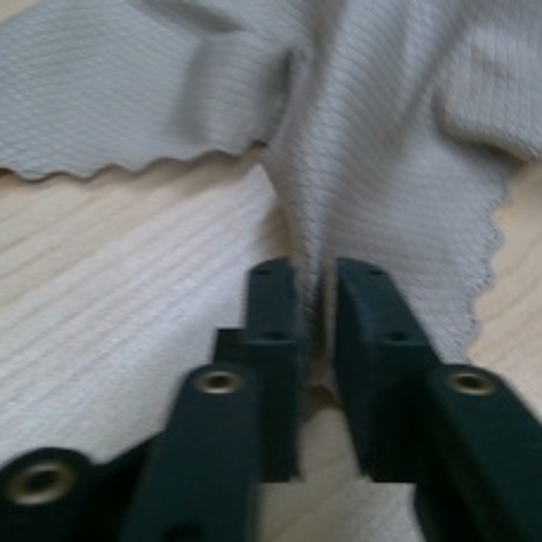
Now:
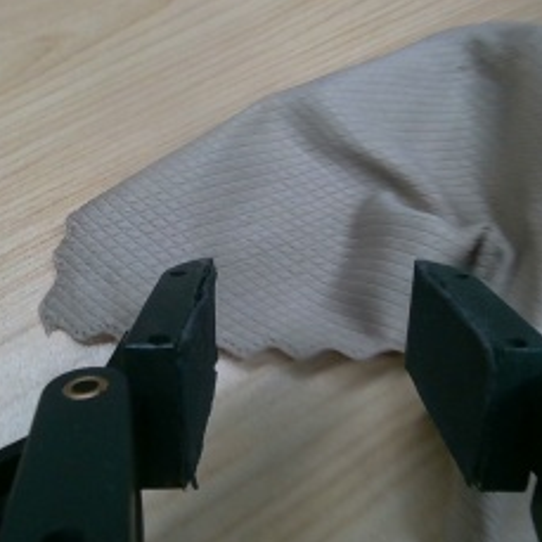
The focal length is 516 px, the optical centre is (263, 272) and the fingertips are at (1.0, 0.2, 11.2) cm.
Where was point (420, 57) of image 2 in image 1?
out of view
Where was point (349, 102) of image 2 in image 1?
out of view
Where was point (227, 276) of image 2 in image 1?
[71, 117]
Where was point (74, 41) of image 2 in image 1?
out of view
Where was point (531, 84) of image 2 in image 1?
out of view
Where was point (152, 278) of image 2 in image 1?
out of view
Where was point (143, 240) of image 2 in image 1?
out of view
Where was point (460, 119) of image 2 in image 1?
out of view
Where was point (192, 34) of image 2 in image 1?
out of view
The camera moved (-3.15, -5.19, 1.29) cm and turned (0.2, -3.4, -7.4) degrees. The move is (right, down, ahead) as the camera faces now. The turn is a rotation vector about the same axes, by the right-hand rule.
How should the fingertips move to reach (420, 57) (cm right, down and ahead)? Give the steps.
Match in image 1: out of view, so can't triangulate
Estimated depth ≈ 16.4 cm
Right of the camera = (x - centre x) * depth / focal length = (420 - 263) * 16.4 / 516 = 5.0 cm
Down from the camera = (y - centre y) * depth / focal length = (57 - 272) * 16.4 / 516 = -6.8 cm
Offset = (right, down, depth) - fingertips = (5.0, -6.8, 16.4) - (1.0, 0.2, 11.2) = (4.0, -7.0, 5.2) cm
If I closed now, would that point be between the fingertips? no
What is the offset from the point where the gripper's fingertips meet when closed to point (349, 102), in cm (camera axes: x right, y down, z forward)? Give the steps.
Match in image 1: out of view, so can't triangulate
Estimated depth ≈ 15.7 cm
Right of the camera = (x - centre x) * depth / focal length = (349 - 263) * 15.7 / 516 = 2.6 cm
Down from the camera = (y - centre y) * depth / focal length = (102 - 272) * 15.7 / 516 = -5.2 cm
Offset = (right, down, depth) - fingertips = (2.6, -5.2, 15.7) - (1.0, 0.2, 11.2) = (1.6, -5.4, 4.5) cm
If I closed now, would that point be between the fingertips? no
